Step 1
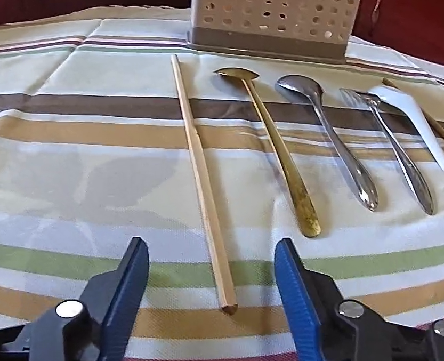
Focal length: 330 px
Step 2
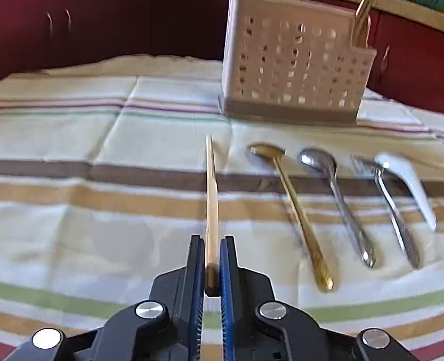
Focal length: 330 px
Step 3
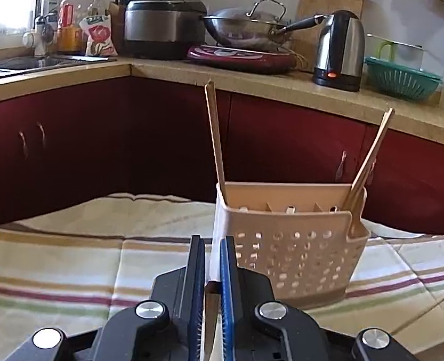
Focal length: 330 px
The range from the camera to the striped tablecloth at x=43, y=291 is 13.9 in.
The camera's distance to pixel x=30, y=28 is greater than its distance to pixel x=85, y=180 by 7.0 in.
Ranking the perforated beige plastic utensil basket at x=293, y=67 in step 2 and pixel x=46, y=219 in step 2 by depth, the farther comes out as the perforated beige plastic utensil basket at x=293, y=67 in step 2.
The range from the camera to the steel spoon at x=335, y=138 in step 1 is 8.3 in.
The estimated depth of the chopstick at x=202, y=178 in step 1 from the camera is 6.7 in.
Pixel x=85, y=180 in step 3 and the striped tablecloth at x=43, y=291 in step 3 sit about 24.5 in from each other.
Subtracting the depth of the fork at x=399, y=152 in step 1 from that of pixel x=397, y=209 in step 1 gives -1.5 in.
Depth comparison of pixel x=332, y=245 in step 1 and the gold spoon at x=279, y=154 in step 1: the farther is the gold spoon at x=279, y=154 in step 1.
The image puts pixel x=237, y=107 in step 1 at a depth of 9.2 in.
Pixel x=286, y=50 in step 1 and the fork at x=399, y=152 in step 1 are 7.1 in apart.
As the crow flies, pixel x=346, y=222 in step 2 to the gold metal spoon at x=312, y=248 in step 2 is 2.1 in.
